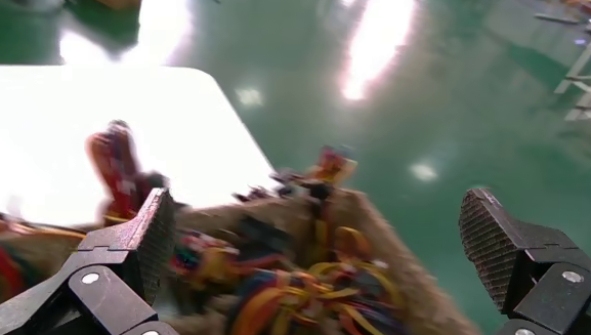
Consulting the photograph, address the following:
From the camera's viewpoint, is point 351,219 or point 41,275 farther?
point 351,219

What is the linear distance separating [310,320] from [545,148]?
320.9cm

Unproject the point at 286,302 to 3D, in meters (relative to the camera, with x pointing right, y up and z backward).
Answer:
(-0.007, -0.099, -0.325)

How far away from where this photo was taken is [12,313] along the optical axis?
8.7cm

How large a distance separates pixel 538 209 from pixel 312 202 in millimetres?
2448

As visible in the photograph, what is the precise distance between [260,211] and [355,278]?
0.343ft

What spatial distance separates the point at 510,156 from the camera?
9.308ft

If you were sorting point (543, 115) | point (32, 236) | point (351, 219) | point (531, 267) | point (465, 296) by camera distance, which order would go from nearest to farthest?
point (531, 267), point (32, 236), point (351, 219), point (465, 296), point (543, 115)

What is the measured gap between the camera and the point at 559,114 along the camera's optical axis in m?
3.593

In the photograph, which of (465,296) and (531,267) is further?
(465,296)

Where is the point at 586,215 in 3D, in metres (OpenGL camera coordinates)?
(1.676, -0.279, -2.589)

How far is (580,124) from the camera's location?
354.7 centimetres

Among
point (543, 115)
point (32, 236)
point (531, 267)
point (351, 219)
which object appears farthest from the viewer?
point (543, 115)

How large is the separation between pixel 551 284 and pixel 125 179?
273 millimetres

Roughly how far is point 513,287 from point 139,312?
92 millimetres

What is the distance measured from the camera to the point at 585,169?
3008 mm

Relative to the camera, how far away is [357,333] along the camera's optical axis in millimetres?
344

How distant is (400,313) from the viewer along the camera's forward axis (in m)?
0.393

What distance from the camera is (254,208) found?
1.327ft

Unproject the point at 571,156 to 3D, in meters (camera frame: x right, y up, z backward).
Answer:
(1.892, 0.076, -3.095)

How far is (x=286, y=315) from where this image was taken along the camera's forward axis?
33.3 centimetres

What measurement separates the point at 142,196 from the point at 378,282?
0.197 metres
